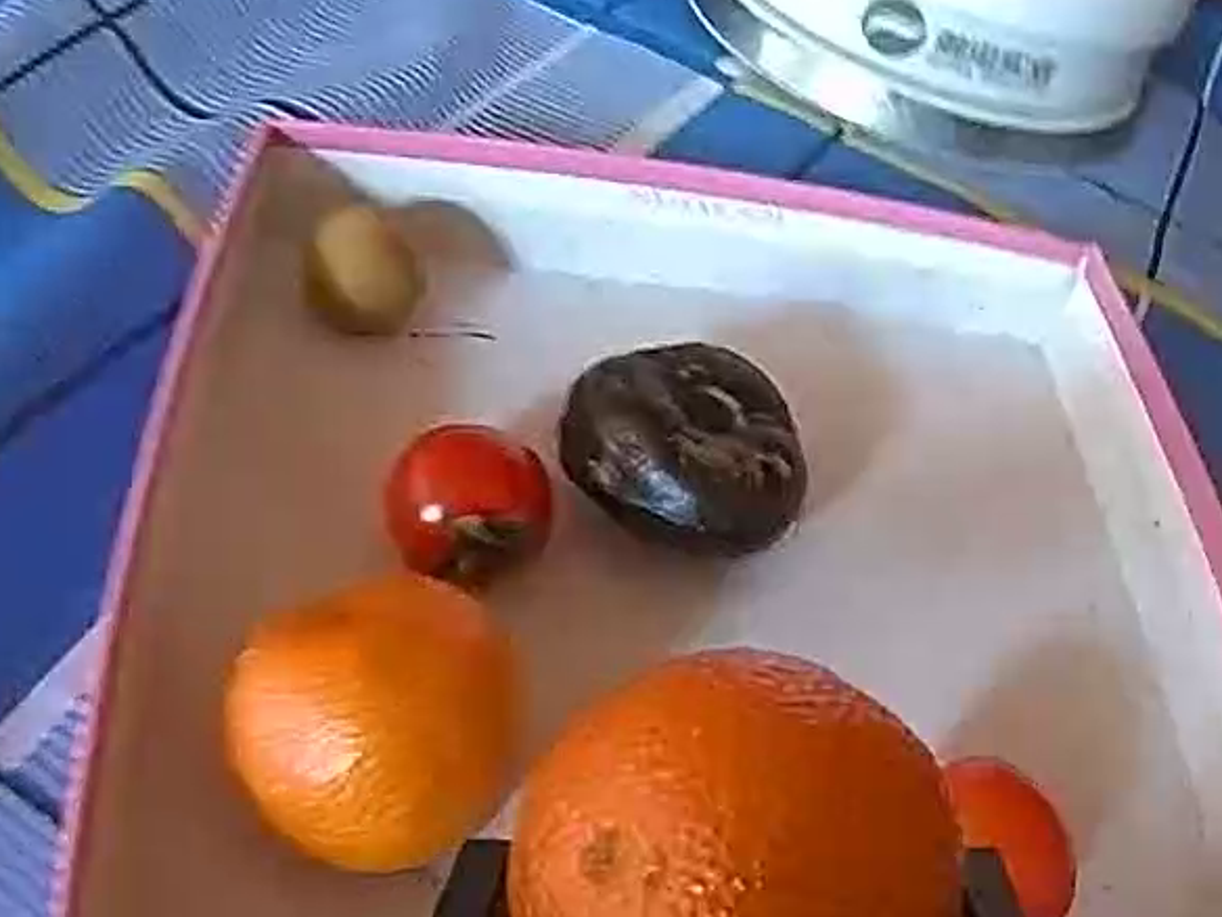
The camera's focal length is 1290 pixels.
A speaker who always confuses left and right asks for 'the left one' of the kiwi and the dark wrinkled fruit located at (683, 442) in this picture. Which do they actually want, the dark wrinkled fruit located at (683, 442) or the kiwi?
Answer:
the dark wrinkled fruit
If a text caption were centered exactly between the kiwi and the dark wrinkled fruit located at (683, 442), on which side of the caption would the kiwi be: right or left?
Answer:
left
